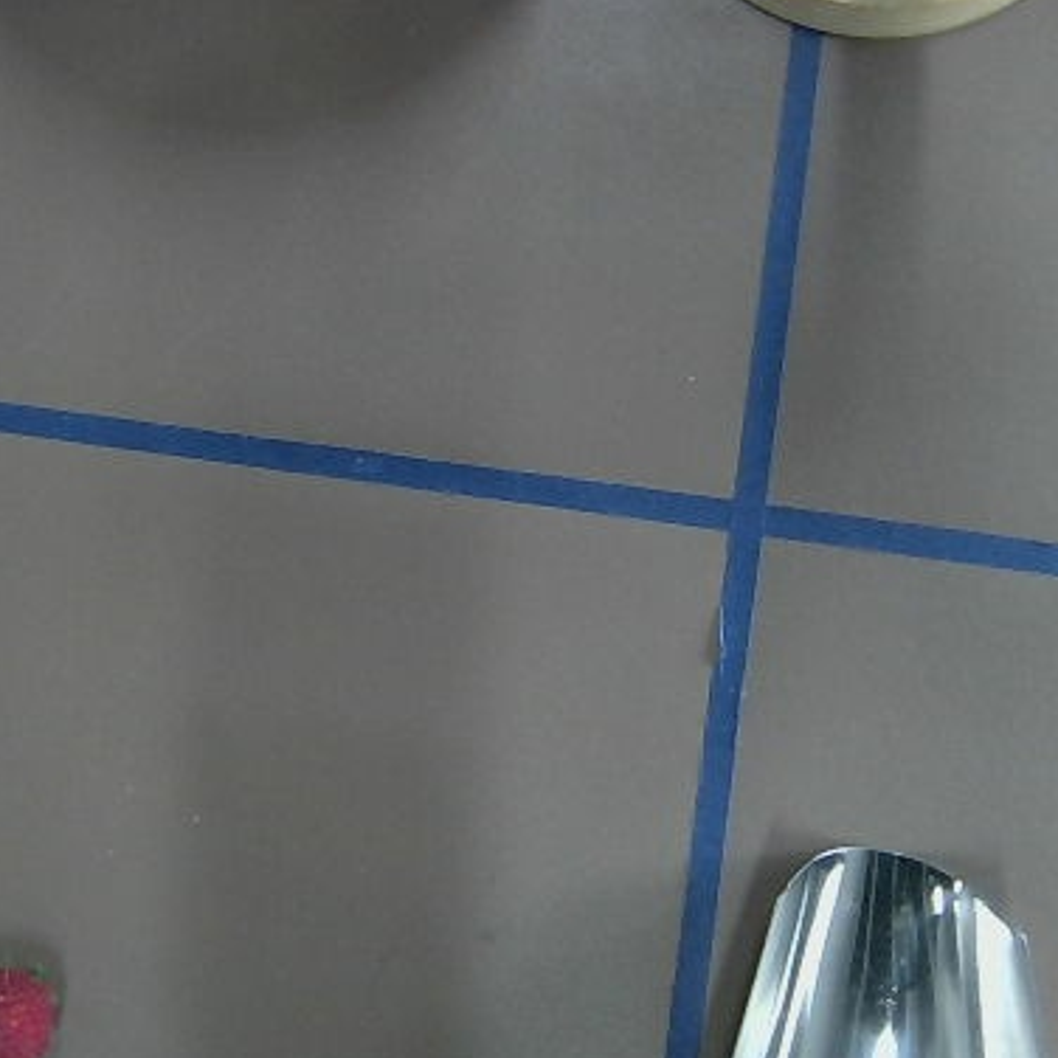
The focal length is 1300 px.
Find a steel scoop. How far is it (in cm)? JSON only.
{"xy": [893, 991], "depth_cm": 37.4}
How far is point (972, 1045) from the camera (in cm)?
36.9
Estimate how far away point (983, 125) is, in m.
0.410
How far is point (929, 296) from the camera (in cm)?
40.6
